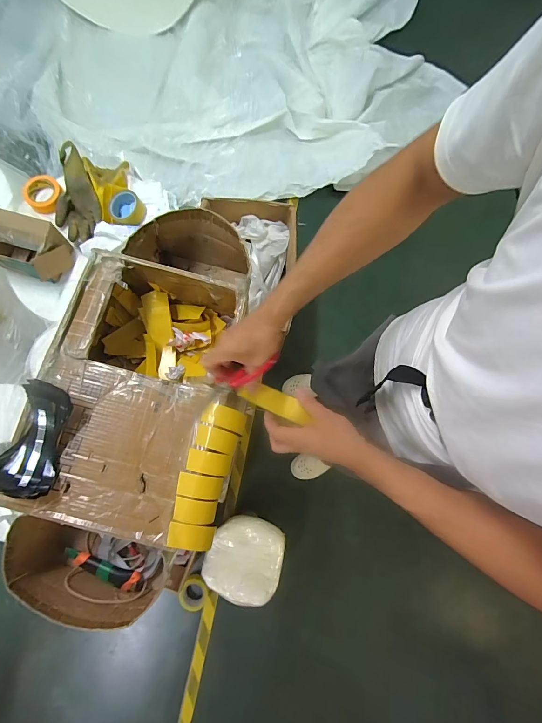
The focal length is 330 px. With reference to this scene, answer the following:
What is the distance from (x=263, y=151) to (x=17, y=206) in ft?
3.727

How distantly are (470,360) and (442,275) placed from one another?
121.4 cm

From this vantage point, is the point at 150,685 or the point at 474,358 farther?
the point at 150,685

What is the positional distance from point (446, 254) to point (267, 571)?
132.8 cm

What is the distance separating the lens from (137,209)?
94.7 cm

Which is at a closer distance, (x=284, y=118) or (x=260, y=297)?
(x=260, y=297)

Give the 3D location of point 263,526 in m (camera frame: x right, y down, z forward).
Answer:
(-0.028, 0.583, 1.123)

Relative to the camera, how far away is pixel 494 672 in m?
1.377

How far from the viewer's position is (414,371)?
0.443 metres

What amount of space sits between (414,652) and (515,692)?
1.417 ft

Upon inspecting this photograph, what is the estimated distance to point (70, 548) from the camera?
0.603m

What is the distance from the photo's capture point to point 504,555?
0.344m

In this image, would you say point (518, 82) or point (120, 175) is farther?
point (120, 175)

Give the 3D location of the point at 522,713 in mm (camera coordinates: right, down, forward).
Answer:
(1034, 1453, 1307)

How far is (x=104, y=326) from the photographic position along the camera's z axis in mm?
685

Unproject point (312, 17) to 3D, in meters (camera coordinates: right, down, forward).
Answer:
(0.200, -1.693, 1.728)

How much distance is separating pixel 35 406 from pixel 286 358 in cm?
103.8

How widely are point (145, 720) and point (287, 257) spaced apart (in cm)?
185.6

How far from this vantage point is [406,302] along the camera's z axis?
4.663 ft

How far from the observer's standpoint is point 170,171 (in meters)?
1.578

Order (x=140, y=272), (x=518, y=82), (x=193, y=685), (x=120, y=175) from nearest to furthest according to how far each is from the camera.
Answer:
(x=518, y=82)
(x=140, y=272)
(x=120, y=175)
(x=193, y=685)

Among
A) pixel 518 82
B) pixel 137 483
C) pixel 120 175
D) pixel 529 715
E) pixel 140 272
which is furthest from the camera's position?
pixel 529 715

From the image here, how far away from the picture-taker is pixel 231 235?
725mm
